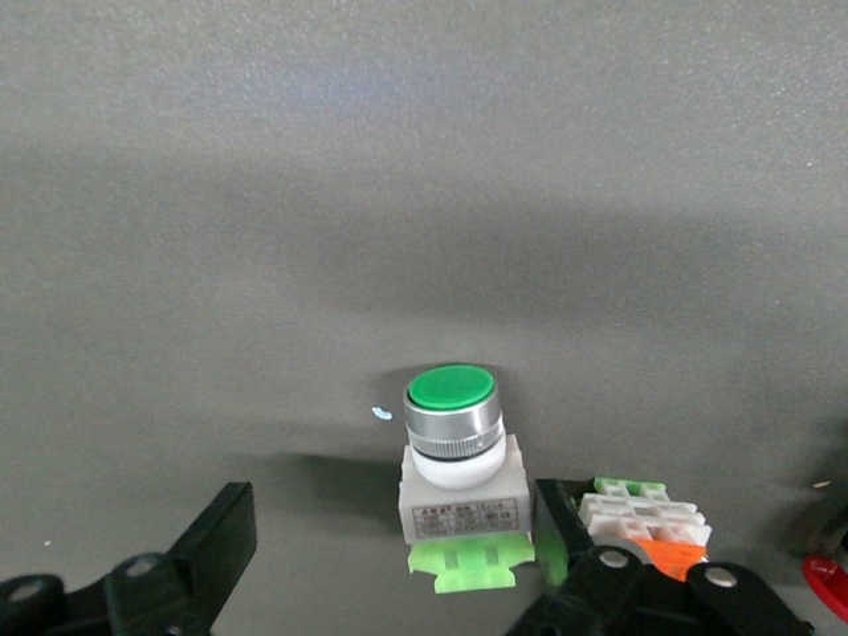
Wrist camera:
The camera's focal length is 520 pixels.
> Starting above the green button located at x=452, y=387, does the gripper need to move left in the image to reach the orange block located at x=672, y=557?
no
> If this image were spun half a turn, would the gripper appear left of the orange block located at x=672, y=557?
no
